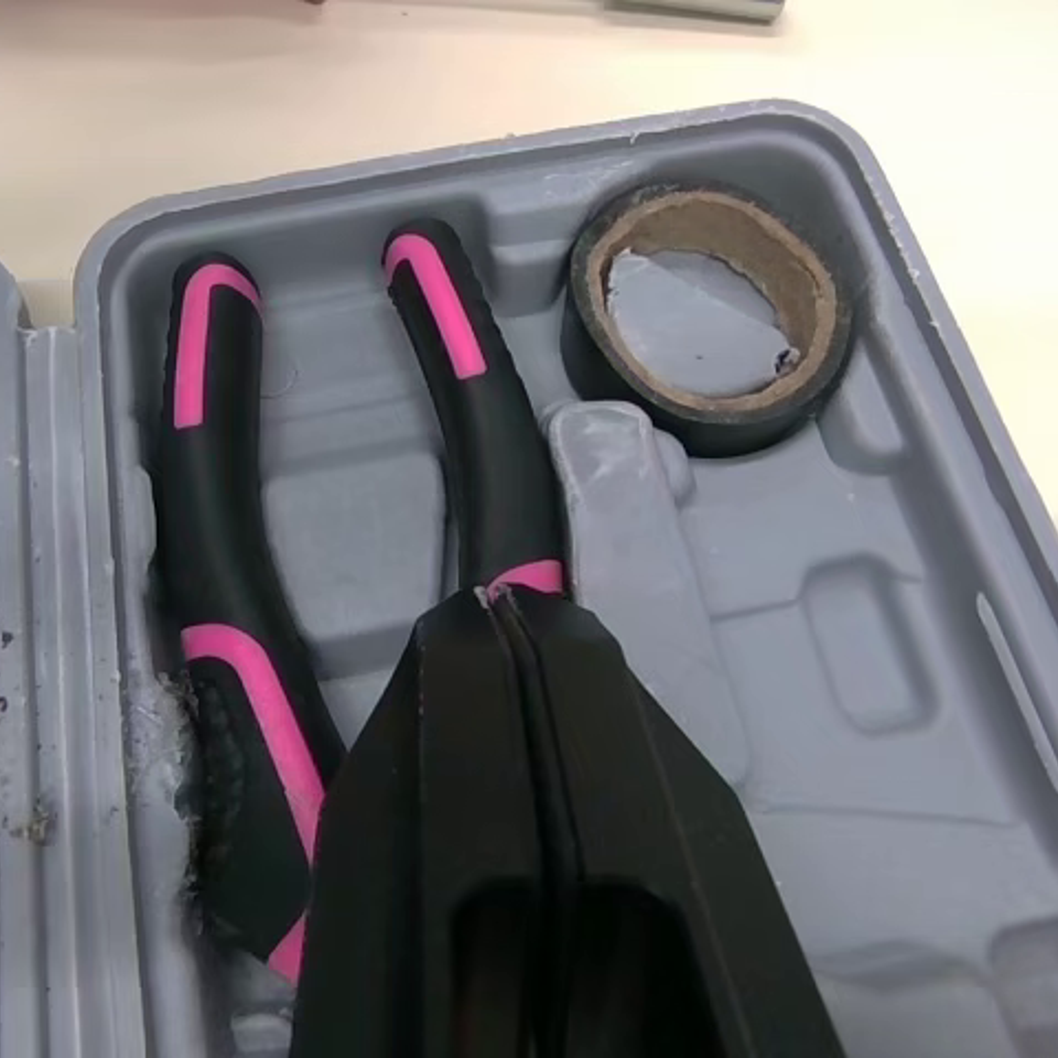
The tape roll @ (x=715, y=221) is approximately 41 millimetres in width.
